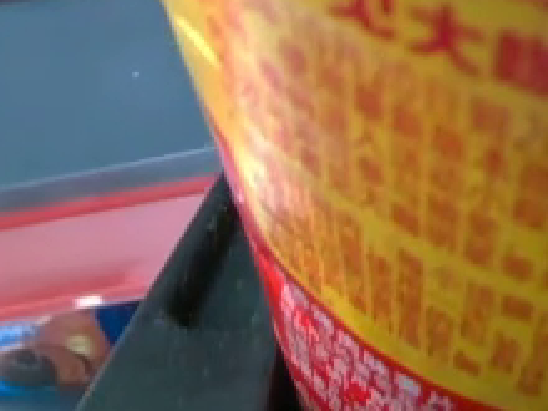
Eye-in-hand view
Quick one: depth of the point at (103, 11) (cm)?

35 cm

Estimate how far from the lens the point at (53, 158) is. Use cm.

31 cm

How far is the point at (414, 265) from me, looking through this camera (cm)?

5 cm

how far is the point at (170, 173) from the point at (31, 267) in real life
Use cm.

6 cm

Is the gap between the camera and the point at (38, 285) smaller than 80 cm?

yes

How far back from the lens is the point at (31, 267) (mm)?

302 mm

